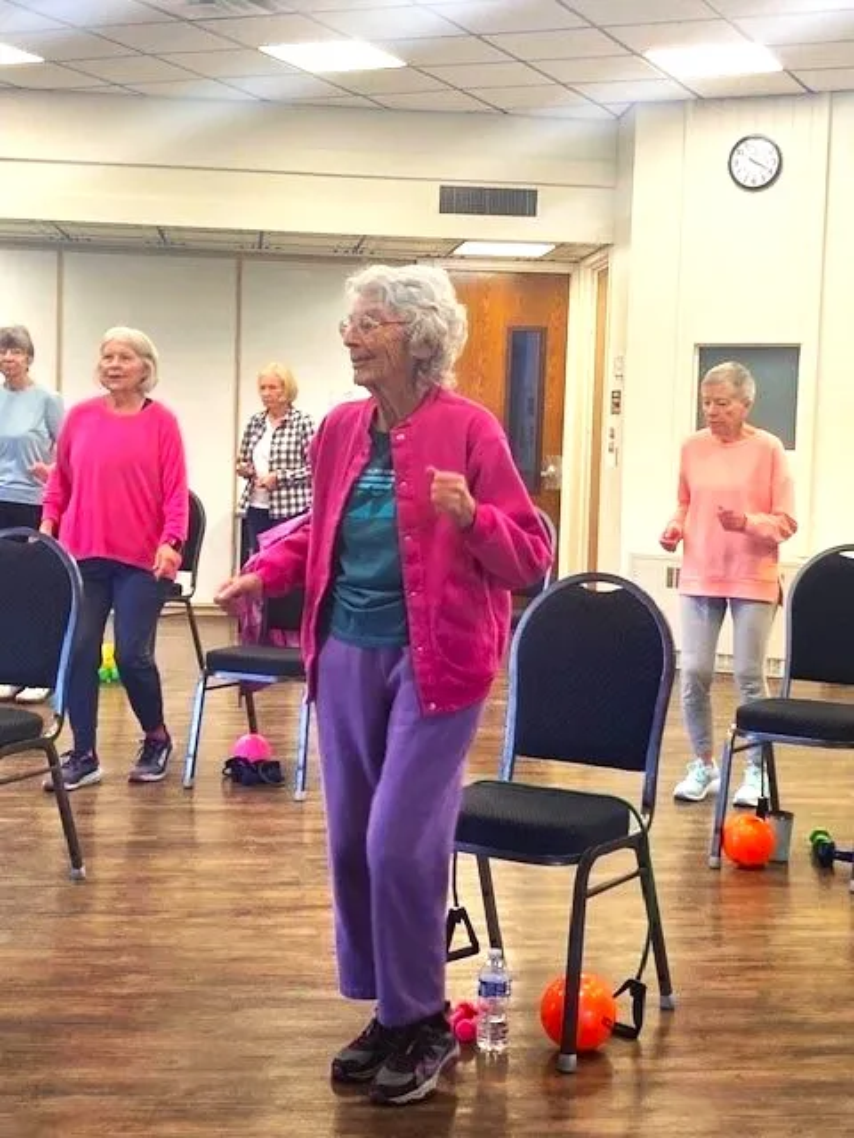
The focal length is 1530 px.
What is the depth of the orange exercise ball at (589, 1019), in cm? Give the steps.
Edge pixels: (585, 974), (585, 1054)
True size ~ 15.8 cm
Apparent size = 1054 - 974 = 80 px
Distance from the camera = focal length * true size / apparent size = 1530 * 15.8 / 80 = 302.2 cm
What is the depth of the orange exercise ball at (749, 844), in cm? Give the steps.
Edge pixels: (749, 812), (749, 870)
True size ~ 16.5 cm
Apparent size = 870 - 812 = 58 px
Distance from the camera = focal length * true size / apparent size = 1530 * 16.5 / 58 = 435.3 cm
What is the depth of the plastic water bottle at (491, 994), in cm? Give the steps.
Edge pixels: (494, 948), (491, 1054)
True size ~ 20.8 cm
Apparent size = sqrt((494 - 491)**2 + (1054 - 948)**2) = 106 px
Distance from the camera = focal length * true size / apparent size = 1530 * 20.8 / 106 = 300.2 cm
